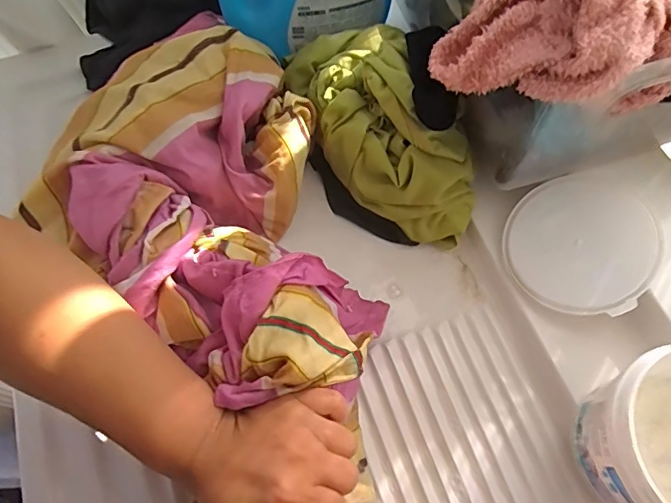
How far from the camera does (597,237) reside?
424 millimetres

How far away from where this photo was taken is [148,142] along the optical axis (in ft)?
1.411

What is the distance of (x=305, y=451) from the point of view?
0.988 ft

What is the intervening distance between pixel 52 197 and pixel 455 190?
0.357m

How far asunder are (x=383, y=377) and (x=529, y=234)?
0.618 feet

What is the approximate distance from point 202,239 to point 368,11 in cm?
30.0

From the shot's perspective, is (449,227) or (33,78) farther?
(33,78)

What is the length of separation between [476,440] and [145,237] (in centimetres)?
32.0

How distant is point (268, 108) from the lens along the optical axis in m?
0.470

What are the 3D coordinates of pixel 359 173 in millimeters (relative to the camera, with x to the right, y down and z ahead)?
(22, -73, 456)

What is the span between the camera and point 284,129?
433mm

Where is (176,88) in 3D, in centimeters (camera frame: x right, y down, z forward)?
(-14.4, -14.7, 44.2)

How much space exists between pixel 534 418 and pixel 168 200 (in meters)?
0.365

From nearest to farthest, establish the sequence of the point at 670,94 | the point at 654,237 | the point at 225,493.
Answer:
the point at 225,493 → the point at 670,94 → the point at 654,237

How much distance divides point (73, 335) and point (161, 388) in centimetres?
6.3

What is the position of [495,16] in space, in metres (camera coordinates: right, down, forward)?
(0.105, -0.155, 0.321)

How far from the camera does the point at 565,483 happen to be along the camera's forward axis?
405 millimetres

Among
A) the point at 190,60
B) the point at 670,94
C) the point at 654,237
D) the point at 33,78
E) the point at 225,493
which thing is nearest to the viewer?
the point at 225,493

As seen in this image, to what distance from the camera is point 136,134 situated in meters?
0.426

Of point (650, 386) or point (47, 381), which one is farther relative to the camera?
point (650, 386)

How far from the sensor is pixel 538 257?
0.444m

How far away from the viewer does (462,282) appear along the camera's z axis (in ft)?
1.542

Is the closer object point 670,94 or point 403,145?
point 670,94
